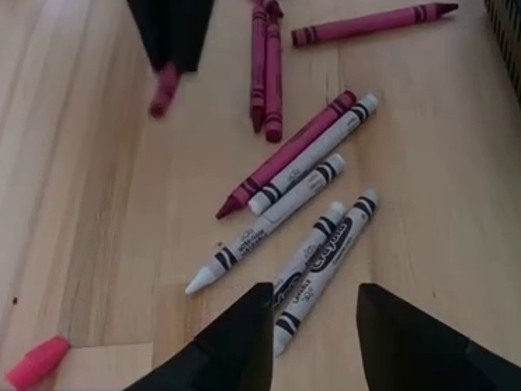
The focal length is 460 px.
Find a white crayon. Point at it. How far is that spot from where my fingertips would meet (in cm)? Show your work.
Where the fingertips would meet: at (320, 306), depth ≈ 11.0 cm
White crayon: at (326, 172), depth ≈ 20.9 cm
Ahead = object depth - fingertip depth = 20.9 - 11.0 = 9.9 cm
Right of the fingertips ≈ 1.2 cm
Down from the fingertips ≈ -4.4 cm
Straight-line distance = sqrt(ahead^2 + right^2 + down^2) = sqrt(9.9^2 + 1.2^2 + (-4.4)^2) = 10.9 cm
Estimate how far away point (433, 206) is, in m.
0.199
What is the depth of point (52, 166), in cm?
24.4
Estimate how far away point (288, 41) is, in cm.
26.1
